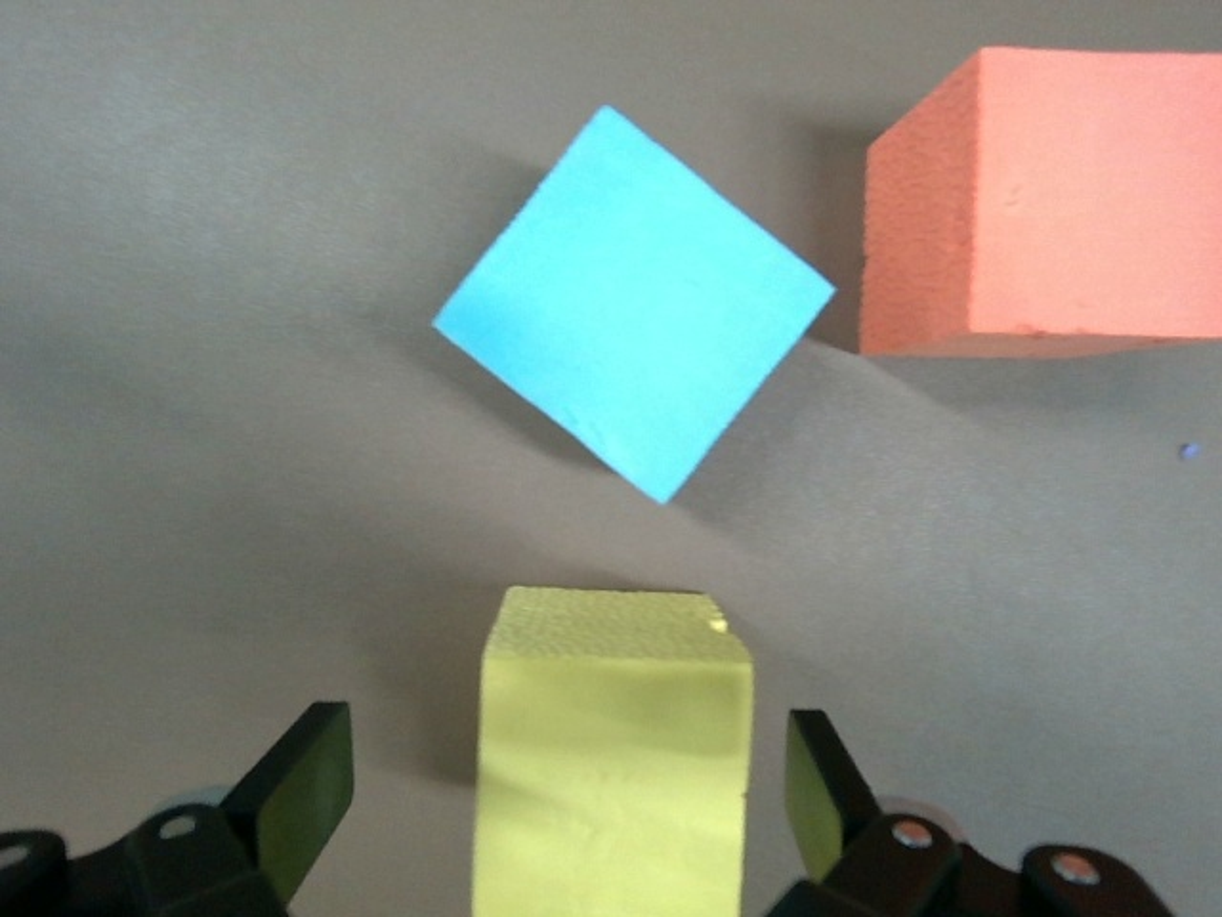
Determine the physical width of the light blue block seen at x=634, y=306. (in cm)
Answer:
Approximately 6.0 centimetres.
the depth at the orange block seen at x=1045, y=195, in cm?
Answer:
The camera is 15.3 centimetres from the orange block seen at x=1045, y=195.
